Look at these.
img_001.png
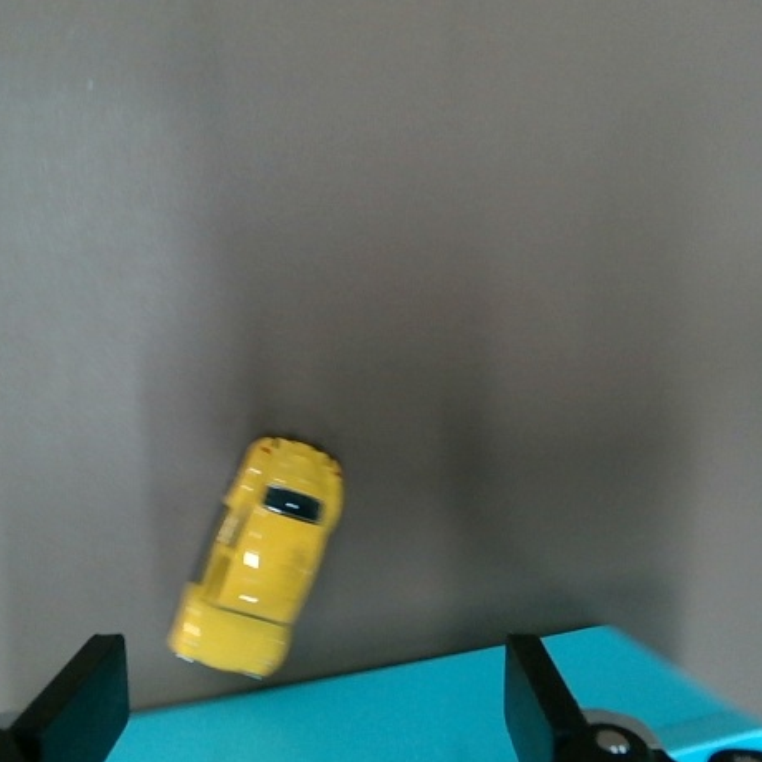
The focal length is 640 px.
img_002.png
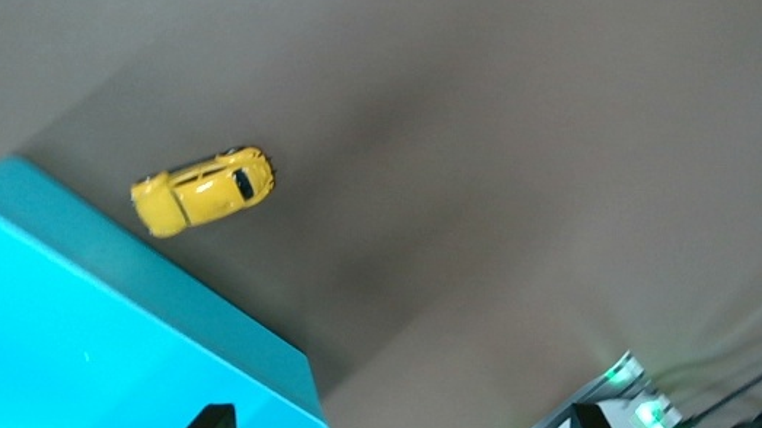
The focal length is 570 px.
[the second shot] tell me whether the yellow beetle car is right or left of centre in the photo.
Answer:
Left
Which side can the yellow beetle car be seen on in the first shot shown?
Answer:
Left
